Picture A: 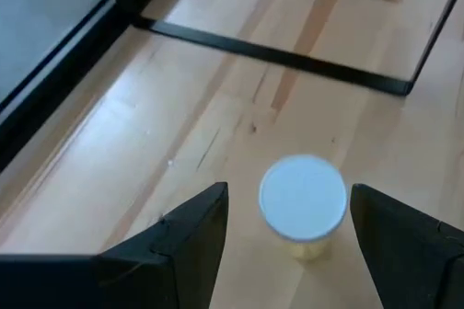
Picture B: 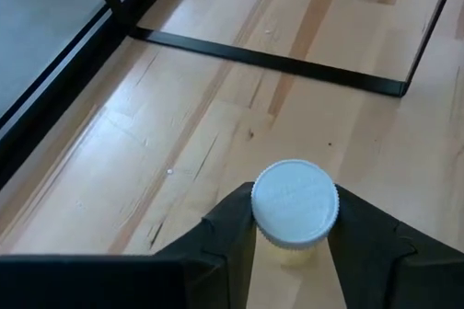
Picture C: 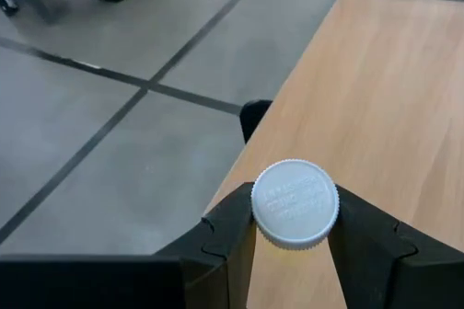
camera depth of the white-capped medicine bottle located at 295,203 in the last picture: 0.087 m
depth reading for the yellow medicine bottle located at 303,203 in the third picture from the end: 0.087 m
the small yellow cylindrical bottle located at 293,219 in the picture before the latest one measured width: 0.026 m
